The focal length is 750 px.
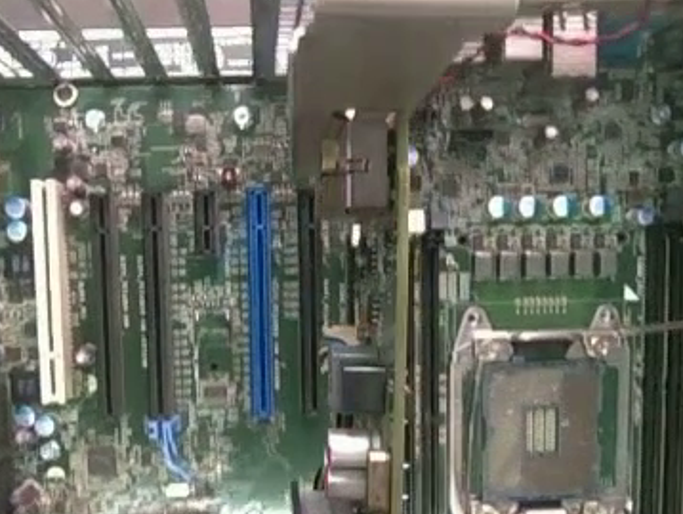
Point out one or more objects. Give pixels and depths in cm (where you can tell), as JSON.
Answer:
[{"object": "motherboard", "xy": [197, 127], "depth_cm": 30.1}, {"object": "gpu", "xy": [401, 451]}, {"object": "processor socket", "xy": [542, 432], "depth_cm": 31.3}]

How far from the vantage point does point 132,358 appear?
29.6cm

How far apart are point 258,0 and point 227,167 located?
94 mm

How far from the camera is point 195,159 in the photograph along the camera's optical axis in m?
0.302

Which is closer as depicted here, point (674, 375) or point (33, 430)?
point (33, 430)

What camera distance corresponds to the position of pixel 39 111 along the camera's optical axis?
0.971 ft

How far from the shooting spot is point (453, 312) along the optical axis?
311 millimetres

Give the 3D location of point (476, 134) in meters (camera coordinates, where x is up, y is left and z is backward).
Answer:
(0.047, -0.052, -0.306)

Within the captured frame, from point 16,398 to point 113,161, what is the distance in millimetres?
102

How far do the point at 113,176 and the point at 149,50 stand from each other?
0.058 m

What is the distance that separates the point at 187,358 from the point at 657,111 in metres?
0.215

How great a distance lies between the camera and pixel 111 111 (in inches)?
11.79

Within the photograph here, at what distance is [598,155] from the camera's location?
0.319m

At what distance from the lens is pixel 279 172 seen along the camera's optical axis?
1.001ft

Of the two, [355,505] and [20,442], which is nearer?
[355,505]

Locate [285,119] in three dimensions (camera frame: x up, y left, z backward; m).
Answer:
(0.055, 0.023, -0.312)

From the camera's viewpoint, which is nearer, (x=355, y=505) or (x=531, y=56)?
(x=355, y=505)

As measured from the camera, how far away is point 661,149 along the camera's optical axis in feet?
1.058
